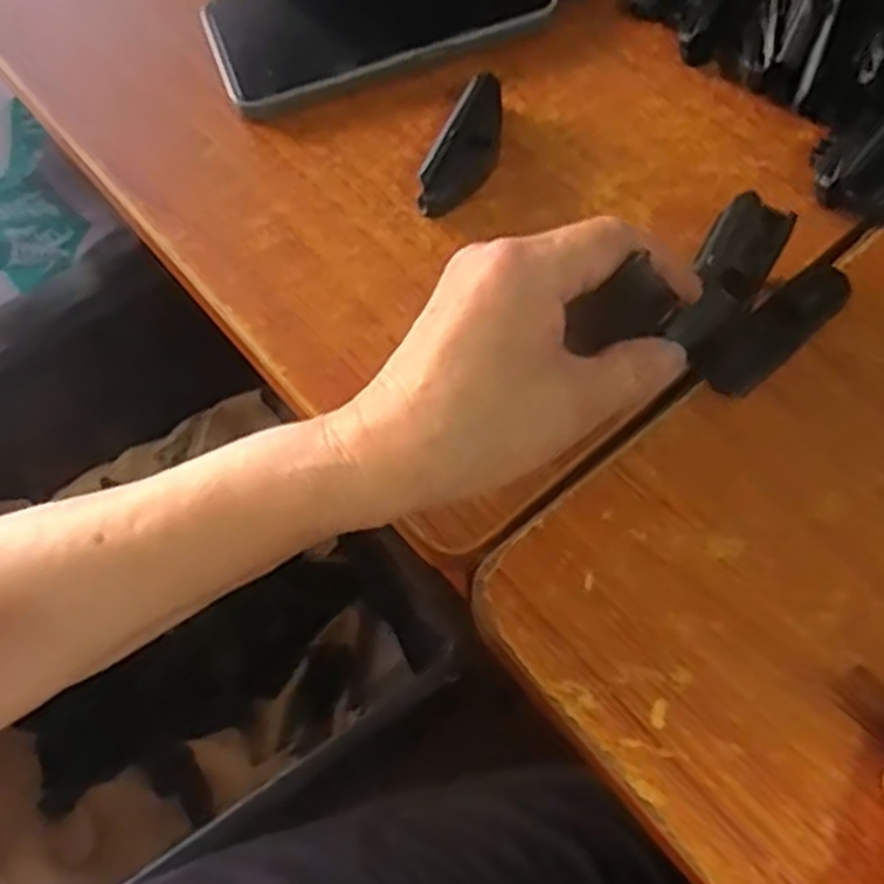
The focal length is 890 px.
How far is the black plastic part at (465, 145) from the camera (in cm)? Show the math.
Edges: (499, 81), (423, 214)
True span ≈ 6.9 cm
Apparent span = √((499 − 423)² + (214 − 81)²) = 153 px
Distance from the camera = focal length × true span ÷ apparent span = 890 × 6.9 ÷ 153 = 40.1 cm
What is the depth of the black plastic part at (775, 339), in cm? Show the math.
Edges: (712, 389), (840, 271)
True span ≈ 7.1 cm
Apparent span = √((840 − 712)² + (389 − 271)²) = 174 px
Distance from the camera = focal length × true span ÷ apparent span = 890 × 7.1 ÷ 174 = 36.3 cm
